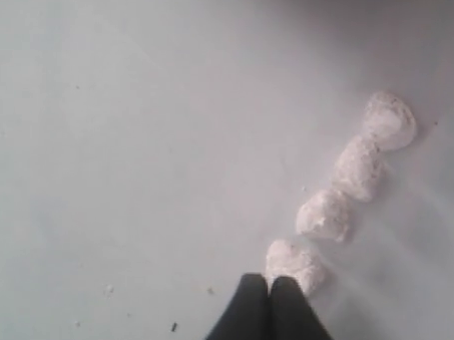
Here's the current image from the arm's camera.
Query: The small white crumb at (325, 215): how far above or below the gripper axis, as the wrist camera sees it? Tell me briefly.
Result: Roughly 8 millimeters up.
Query: What's the remaining forward stroke to the small white crumb at (325, 215)? Tell me briefly.
Result: 46 millimeters from the fingertips.
